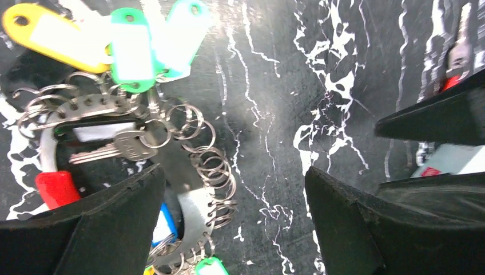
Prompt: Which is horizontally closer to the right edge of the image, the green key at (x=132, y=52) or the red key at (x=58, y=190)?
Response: the green key

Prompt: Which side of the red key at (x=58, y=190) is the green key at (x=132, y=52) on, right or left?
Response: right

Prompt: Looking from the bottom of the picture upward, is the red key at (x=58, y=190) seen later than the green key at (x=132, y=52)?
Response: no

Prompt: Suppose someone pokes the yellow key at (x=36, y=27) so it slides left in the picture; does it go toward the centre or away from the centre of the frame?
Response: away from the centre

